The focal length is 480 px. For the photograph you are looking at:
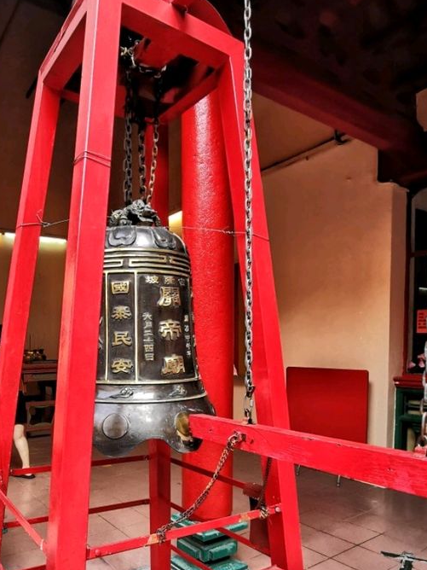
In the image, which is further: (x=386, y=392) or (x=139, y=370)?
(x=386, y=392)

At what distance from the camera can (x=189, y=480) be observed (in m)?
2.96

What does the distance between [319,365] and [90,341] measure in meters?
4.53

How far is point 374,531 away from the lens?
11.7 feet

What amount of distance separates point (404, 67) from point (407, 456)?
14.9 ft

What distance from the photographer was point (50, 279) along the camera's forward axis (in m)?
9.39

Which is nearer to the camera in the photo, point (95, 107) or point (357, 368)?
point (95, 107)

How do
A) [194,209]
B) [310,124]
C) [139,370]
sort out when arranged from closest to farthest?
[139,370] → [194,209] → [310,124]

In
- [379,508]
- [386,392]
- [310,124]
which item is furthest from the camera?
[310,124]

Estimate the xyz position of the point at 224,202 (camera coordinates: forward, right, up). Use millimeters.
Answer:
(3173, 71, 540)

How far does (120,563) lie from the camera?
9.73 ft

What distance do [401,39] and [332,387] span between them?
3256 mm

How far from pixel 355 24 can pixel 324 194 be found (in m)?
2.09

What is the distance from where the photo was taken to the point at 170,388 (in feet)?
5.49

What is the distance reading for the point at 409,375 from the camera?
487cm

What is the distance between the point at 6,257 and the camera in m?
8.86

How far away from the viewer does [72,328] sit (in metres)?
1.34

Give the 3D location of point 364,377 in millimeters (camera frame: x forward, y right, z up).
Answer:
(4901, 1530, -944)

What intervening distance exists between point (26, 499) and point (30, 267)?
9.83 ft

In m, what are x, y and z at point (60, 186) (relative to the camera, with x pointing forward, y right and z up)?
(9.15, -2.95, 1.89)

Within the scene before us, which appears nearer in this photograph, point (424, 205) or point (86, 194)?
point (86, 194)

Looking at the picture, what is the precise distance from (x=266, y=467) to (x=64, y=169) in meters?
8.51

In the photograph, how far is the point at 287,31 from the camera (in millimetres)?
3680
